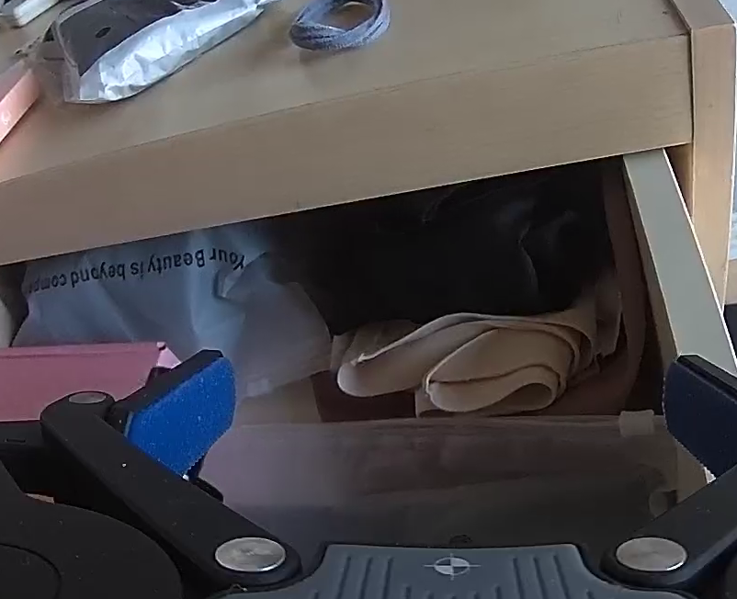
The nearer to the camera, of the spot at (549, 129) and the spot at (114, 128), is the spot at (549, 129).
The spot at (185, 97) has a depth from the camera of 0.268 meters.
Depth-wise, the spot at (78, 83) exceeds the spot at (564, 529) by 0.041 meters.
Straight-line distance, the spot at (564, 529) to the spot at (114, 128): 0.236 meters.
The depth of the spot at (304, 317) is 0.315 meters.
The actual distance between the spot at (304, 317) and the spot at (533, 491) is close to 0.132 meters.
The direct distance between the spot at (549, 129) and the spot at (185, 97) works out to 0.147 meters.
